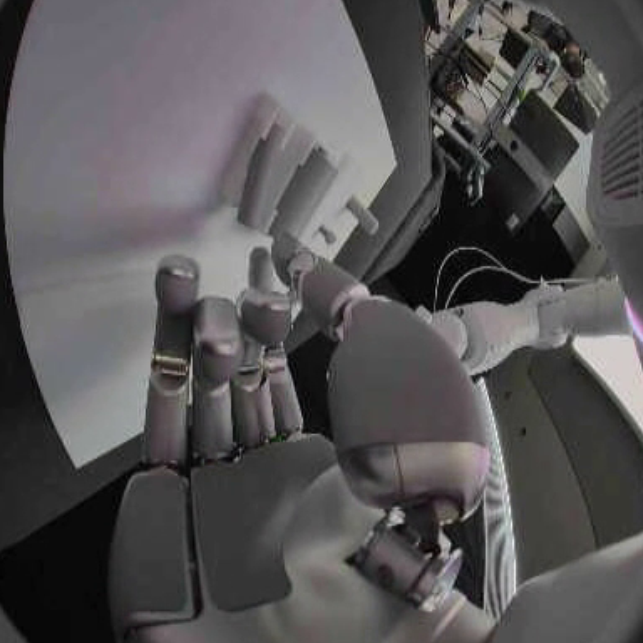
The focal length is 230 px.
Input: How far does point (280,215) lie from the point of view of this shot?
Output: ~14.8 centimetres
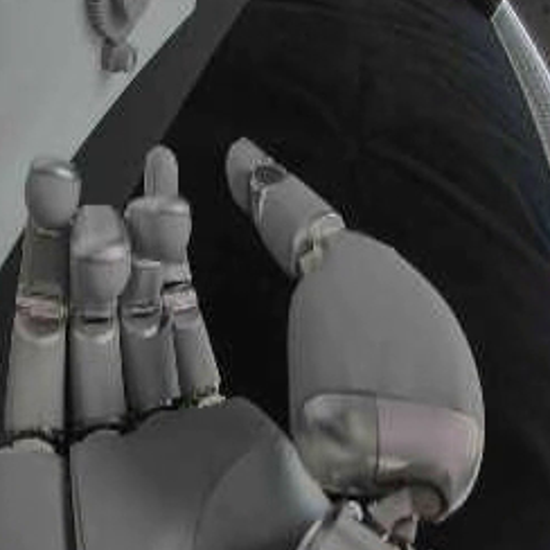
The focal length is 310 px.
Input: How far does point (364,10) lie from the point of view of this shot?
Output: ~123.1 centimetres
